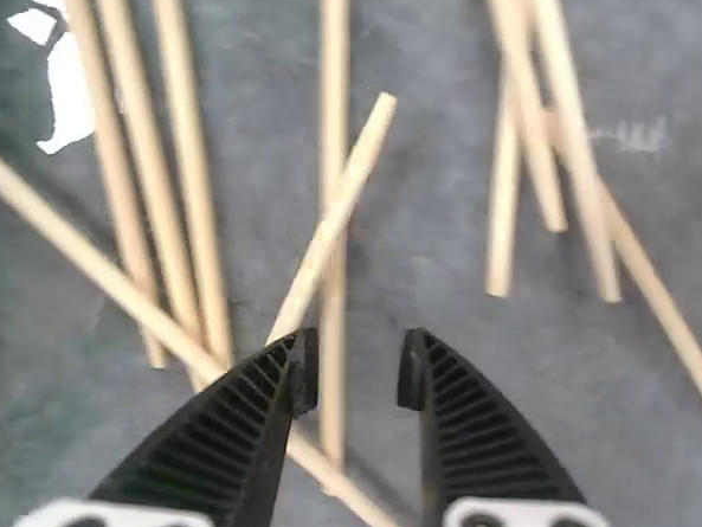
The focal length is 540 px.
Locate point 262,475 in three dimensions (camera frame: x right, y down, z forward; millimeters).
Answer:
(-15, 36, 93)

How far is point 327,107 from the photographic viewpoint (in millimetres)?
136

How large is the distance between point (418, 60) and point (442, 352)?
0.240ft

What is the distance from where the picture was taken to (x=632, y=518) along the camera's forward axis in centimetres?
18.3

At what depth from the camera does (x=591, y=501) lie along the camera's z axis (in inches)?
7.06

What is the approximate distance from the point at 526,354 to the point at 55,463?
14.2 centimetres

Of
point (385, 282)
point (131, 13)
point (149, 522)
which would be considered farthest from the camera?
point (385, 282)

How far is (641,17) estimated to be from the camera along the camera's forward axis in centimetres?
13.9

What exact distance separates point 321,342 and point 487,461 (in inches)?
2.91

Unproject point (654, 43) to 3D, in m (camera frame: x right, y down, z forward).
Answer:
(0.079, -0.058, 0.141)

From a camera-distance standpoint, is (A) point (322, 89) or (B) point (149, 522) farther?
(A) point (322, 89)

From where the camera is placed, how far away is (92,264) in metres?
0.14

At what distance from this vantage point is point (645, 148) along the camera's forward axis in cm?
14.9

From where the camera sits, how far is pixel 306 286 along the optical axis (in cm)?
14.5

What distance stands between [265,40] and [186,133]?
30mm

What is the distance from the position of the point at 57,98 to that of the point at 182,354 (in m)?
0.07

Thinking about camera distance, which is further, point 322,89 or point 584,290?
point 584,290

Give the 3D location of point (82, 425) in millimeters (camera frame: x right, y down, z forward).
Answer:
(-77, 47, 155)

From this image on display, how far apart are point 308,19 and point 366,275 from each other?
6.8cm

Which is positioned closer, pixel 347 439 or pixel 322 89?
pixel 322 89

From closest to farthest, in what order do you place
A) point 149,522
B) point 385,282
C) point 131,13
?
point 149,522, point 131,13, point 385,282

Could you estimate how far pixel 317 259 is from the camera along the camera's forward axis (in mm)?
144

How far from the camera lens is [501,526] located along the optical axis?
7.5cm
